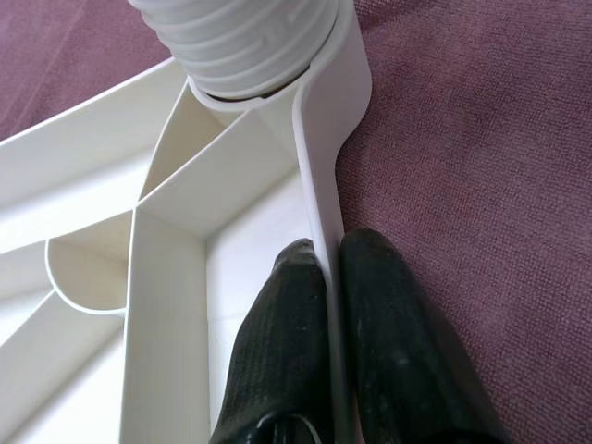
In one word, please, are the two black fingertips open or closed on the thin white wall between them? Closed
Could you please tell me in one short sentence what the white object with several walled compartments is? It is a divided plastic tray.
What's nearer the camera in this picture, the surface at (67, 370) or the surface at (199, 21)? The surface at (199, 21).
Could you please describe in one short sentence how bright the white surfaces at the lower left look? They look very bright, almost washed out in places.
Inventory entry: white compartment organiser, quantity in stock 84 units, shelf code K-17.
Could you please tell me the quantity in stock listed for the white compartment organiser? 84 units
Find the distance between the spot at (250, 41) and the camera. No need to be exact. 9 centimeters.
